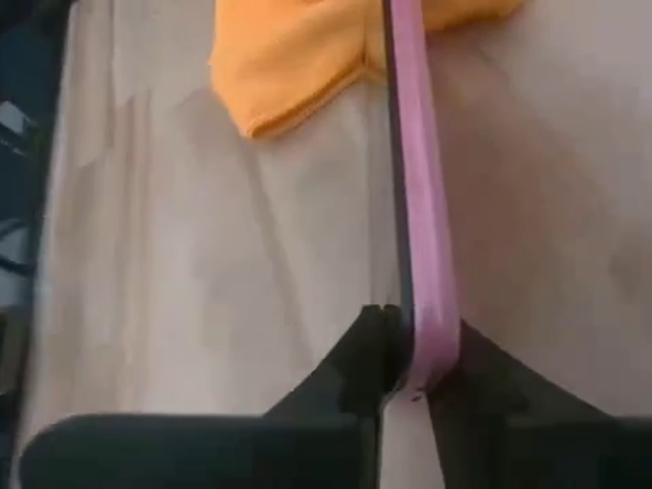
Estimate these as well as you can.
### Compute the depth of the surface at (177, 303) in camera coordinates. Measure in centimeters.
17.3 centimeters.

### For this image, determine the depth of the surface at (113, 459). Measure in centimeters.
3.7 centimeters.

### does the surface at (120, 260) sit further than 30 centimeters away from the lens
No.

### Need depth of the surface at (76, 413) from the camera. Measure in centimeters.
17.9 centimeters.

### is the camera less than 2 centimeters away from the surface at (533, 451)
No.

